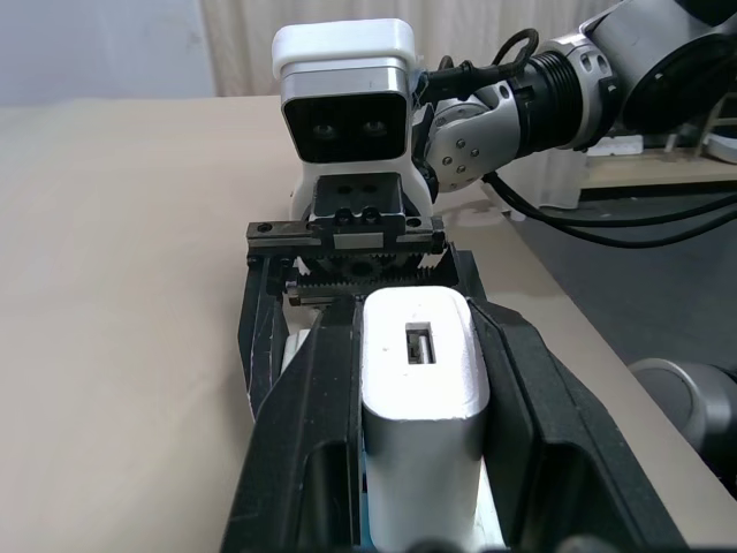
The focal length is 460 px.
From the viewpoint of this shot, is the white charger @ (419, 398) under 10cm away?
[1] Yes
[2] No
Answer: [1]
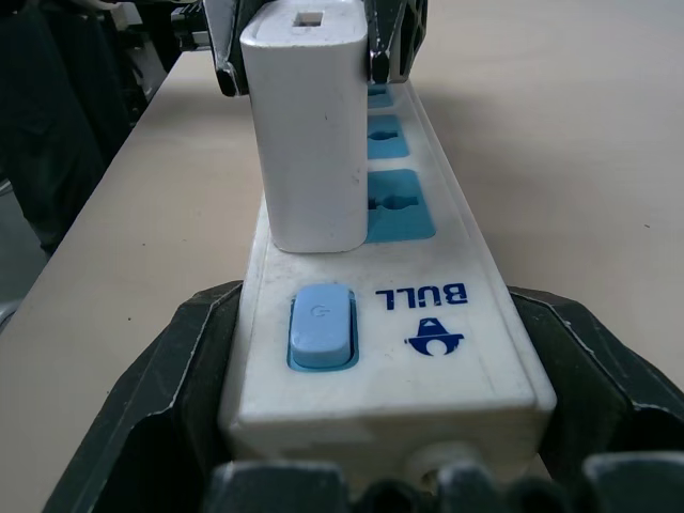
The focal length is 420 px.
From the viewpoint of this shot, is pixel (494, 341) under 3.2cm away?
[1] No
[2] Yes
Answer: [1]
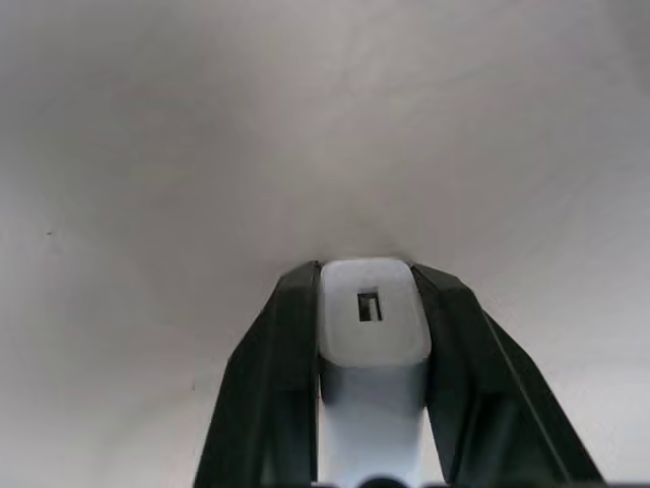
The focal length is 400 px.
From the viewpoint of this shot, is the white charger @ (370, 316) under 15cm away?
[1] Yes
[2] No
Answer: [1]
